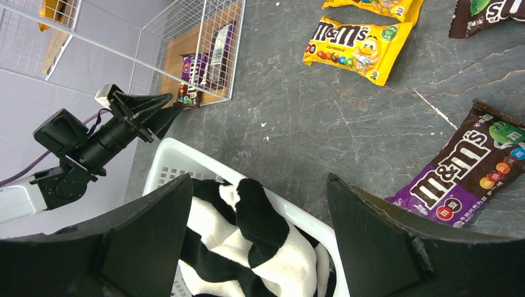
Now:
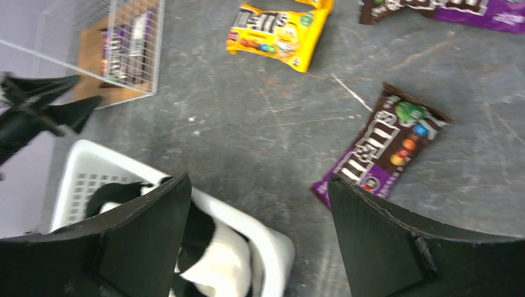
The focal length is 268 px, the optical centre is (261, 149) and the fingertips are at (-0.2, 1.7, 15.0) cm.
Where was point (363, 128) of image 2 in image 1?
[446, 146]
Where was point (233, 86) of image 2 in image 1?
[306, 96]
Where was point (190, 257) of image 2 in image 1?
[263, 254]
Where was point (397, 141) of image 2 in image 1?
[487, 163]
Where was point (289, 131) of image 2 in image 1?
[361, 143]
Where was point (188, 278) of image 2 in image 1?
[257, 274]
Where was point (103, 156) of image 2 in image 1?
[187, 154]
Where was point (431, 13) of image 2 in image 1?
out of view
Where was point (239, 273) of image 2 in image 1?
[306, 276]
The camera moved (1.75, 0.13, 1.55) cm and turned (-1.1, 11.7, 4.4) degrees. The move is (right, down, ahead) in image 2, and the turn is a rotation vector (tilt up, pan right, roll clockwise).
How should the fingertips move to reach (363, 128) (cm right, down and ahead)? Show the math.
Same point in image 1: (446, 146)
Lens distortion: small, but there's too little parallax to triangulate reliably
Depth by eye: about 24.4 cm
Right of the camera = (x - centre x) * depth / focal length = (363 - 261) * 24.4 / 268 = 9.3 cm
Down from the camera = (y - centre y) * depth / focal length = (128 - 149) * 24.4 / 268 = -1.9 cm
Offset = (right, down, depth) - fingertips = (9.3, -1.9, 24.4) - (-0.2, 1.7, 15.0) = (9.5, -3.6, 9.4) cm
Between the fingers? no
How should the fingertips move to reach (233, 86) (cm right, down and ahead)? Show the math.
Same point in image 1: (306, 96)
Lens distortion: small
Corrected for the turn = (306, 96) rotated by (1.1, -11.7, -4.4) degrees = (247, 90)
Disparity in x = 247 - 233 = 14 px
Pixels from centre = 247 - 261 = -14 px
Depth = (focal length * move right - pixels from centre * move ahead) / disparity = (268 * 1.75 - (-14) * 1.55) / 14 = (469 - (-21.7)) / 14 = 490.7 / 14 = 35.0 cm
Right of the camera = (x - centre x) * depth / focal length = (233 - 261) * 35.0 / 268 = -3.7 cm
Down from the camera = (y - centre y) * depth / focal length = (86 - 149) * 35.0 / 268 = -8.2 cm
Offset = (right, down, depth) - fingertips = (-3.7, -8.2, 35.0) - (-0.2, 1.7, 15.0) = (-3.5, -9.9, 20.0) cm
Between the fingers? no
